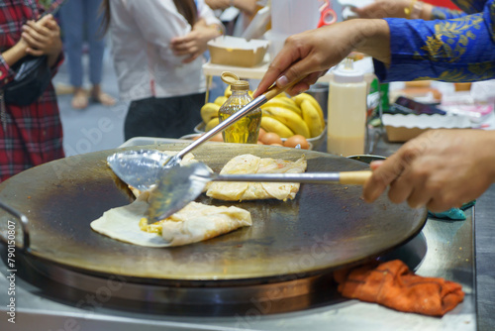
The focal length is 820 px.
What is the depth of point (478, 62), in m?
1.332
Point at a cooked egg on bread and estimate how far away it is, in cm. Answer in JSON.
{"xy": [172, 225], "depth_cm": 105.4}
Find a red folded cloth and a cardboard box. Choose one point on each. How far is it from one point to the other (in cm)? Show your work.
Red folded cloth: pixel (399, 288), depth: about 98.7 cm
Cardboard box: pixel (420, 125), depth: about 174.7 cm
Gap in the image plane: about 29.9 cm
Depth gap = 174.7 - 98.7 = 76.0 cm
Straight-line distance = sqrt(gap in the image plane^2 + depth gap^2) = sqrt(29.9^2 + 76.0^2) = 81.7 cm
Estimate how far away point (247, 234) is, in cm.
107.9
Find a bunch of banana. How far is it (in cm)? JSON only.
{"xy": [278, 115], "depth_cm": 159.1}
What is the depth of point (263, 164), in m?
1.268
